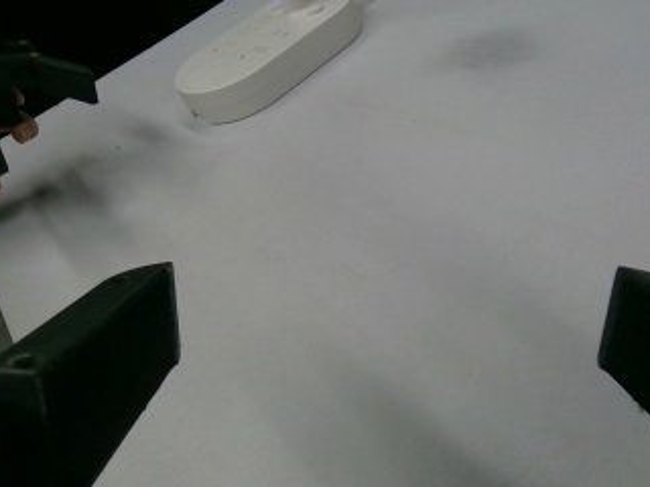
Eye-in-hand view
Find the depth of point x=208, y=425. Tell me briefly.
7.4 inches or so.

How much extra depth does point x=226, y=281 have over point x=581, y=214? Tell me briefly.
Roughly 2.0 inches farther from the camera.

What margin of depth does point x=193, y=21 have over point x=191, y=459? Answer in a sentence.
Point x=193, y=21 is farther by 14.8 inches.

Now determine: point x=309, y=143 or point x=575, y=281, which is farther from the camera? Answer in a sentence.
Point x=309, y=143 sits farther back.

